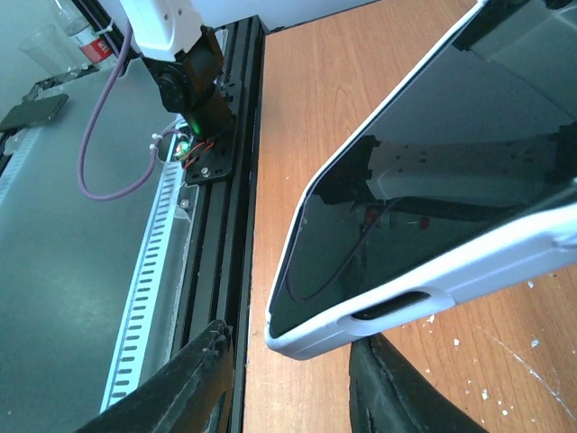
Distance of pixel 368,337 from the lens, in millimeters?
Answer:
82 millimeters
Could you figure out which of pixel 92,294 and pixel 147,17 is farther away?
Answer:
Pixel 92,294
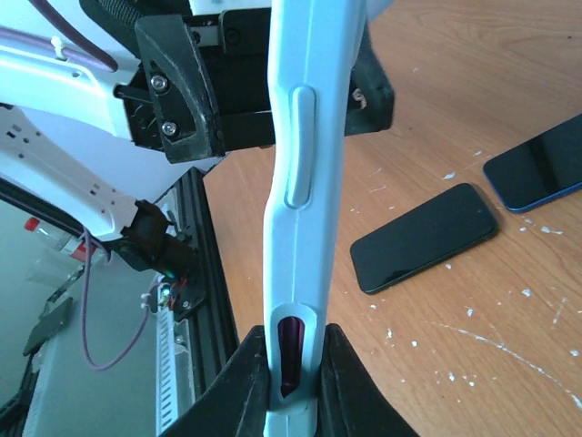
Distance of pixel 526,177 from the lens, in millimeters?
Answer:
329 millimeters
Could you figure out which of pixel 47,255 and pixel 499,330 is farther away?
Answer:
Pixel 47,255
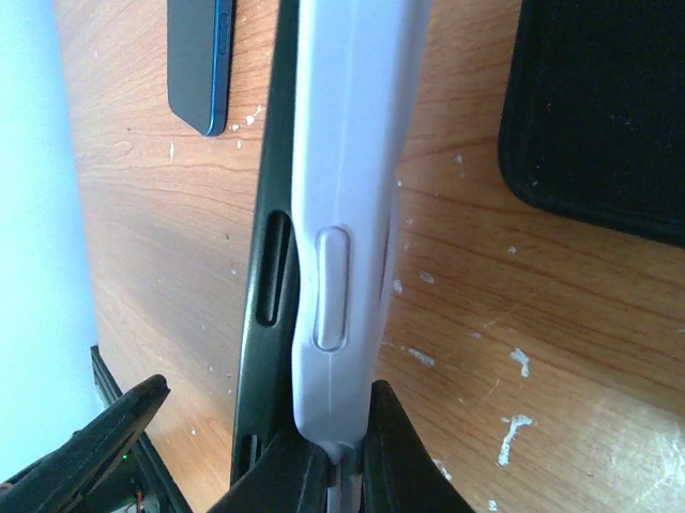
Distance of pixel 473,341 from the lens, in millimeters?
Answer:
120 millimeters
Could you figure out which of pixel 417,316 and pixel 654,186 is farther away?
Answer:
Pixel 417,316
